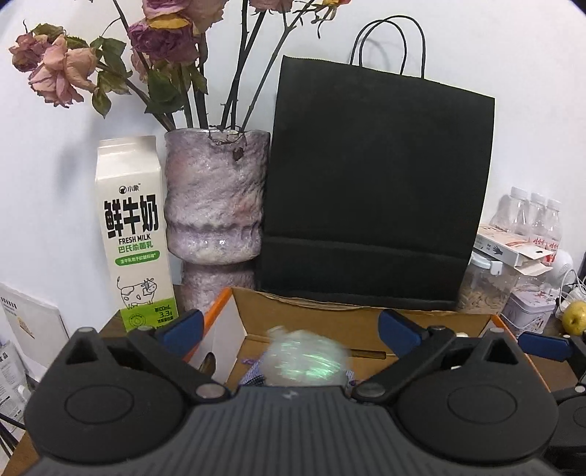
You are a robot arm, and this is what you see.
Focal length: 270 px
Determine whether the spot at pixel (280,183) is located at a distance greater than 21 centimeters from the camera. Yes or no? Yes.
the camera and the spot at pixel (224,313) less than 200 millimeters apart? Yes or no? No.
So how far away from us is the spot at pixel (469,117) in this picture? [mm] Approximately 227 millimeters.
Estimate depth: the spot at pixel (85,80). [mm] Approximately 156 millimeters.
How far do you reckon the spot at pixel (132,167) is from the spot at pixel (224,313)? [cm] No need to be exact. Approximately 18 centimeters.
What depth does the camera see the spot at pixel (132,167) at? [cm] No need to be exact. Approximately 23 centimeters.
